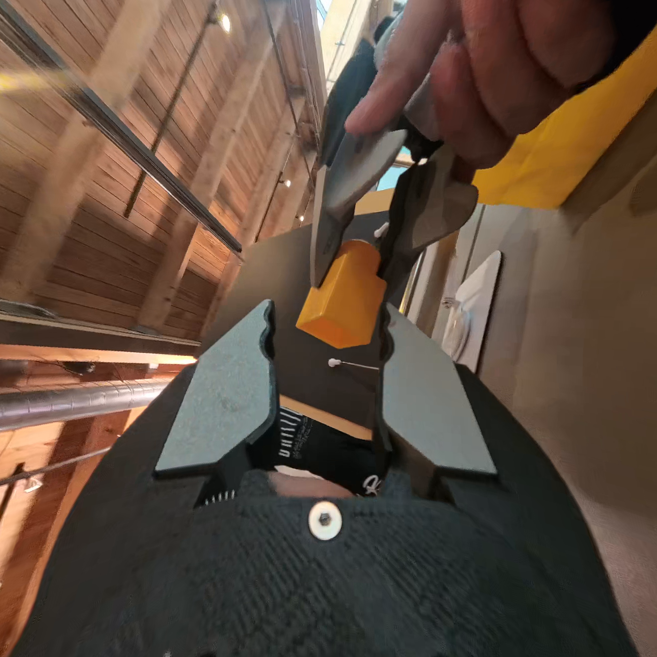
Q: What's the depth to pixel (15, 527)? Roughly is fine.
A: Roughly 2.5 m.
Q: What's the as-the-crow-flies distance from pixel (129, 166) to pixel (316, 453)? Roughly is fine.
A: ~3.0 m
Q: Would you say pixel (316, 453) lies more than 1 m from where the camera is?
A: Yep.
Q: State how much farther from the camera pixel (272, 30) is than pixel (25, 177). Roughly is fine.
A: by 1.3 m
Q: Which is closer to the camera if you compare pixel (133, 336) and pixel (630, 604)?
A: Pixel (630, 604) is the nearer one.
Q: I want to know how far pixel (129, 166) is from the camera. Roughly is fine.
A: Estimated at 2.6 m.
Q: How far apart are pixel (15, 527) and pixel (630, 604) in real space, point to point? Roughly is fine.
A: Roughly 4.2 m.
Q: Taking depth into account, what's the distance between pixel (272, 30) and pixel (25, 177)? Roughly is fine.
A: About 3.1 m, straight-line.
